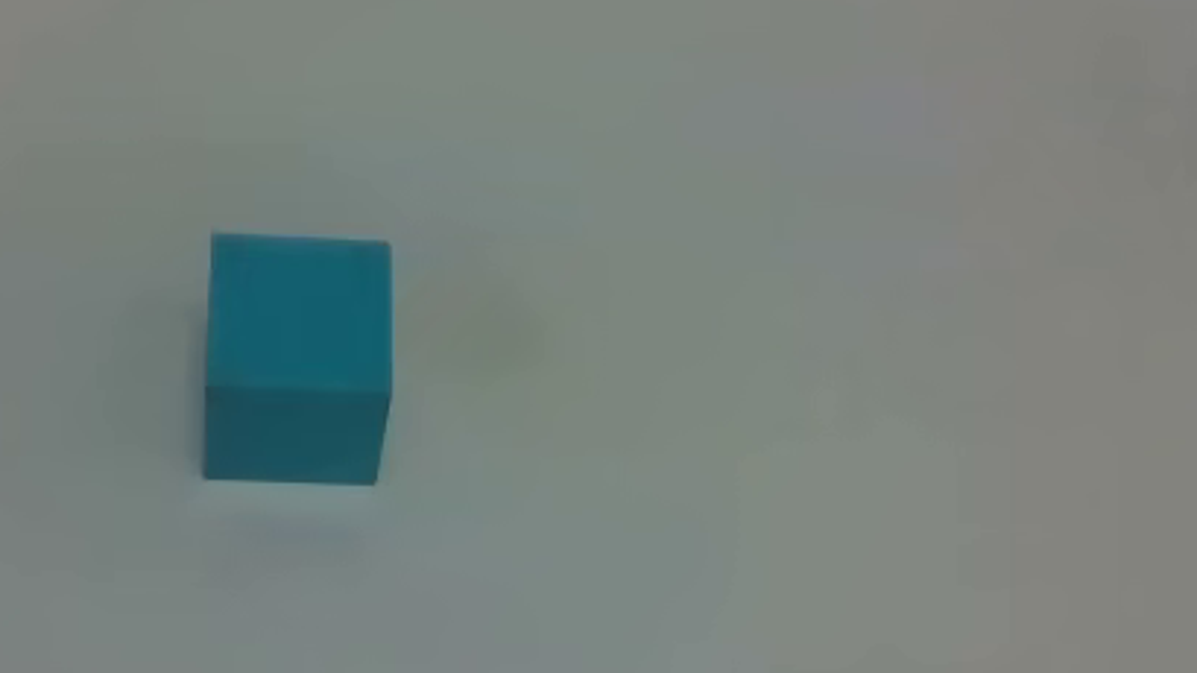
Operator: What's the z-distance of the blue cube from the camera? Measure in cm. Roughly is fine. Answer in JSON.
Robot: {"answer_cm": 36}
